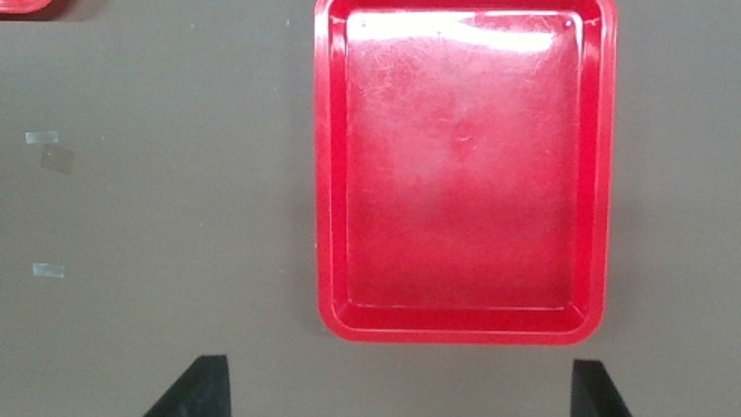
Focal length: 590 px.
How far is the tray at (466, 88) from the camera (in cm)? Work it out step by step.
Physical span ≈ 26.3 cm
Edge pixels: (317, 160), (609, 160)
Span in the image = 609 − 317 = 292 px
Distance from the camera = focal length × physical span ÷ span in the image = 590 × 26.3 ÷ 292 = 53.1 cm
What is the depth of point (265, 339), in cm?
57.6
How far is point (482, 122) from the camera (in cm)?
54.4
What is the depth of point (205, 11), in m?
0.540
